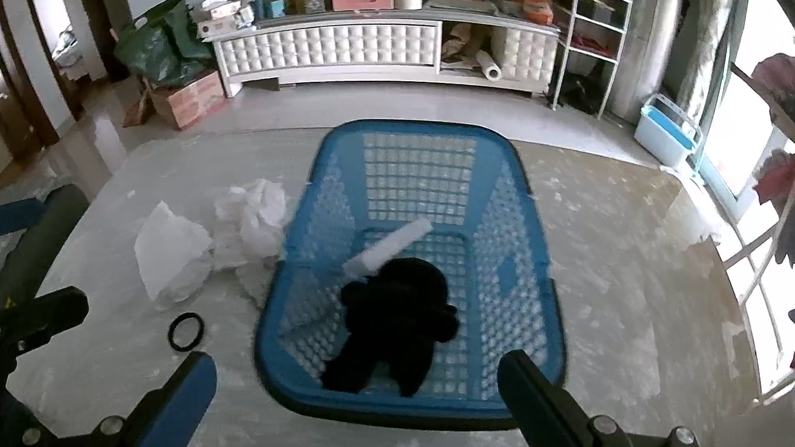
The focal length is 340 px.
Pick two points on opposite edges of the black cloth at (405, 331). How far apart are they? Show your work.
True size ≈ 8.0 cm
Edges: (345, 317), (448, 341)
Size in the image = √((448 − 345)² + (341 − 317)²) = 106 px
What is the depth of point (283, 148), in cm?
49.7
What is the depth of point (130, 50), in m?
0.999
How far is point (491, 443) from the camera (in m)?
0.233
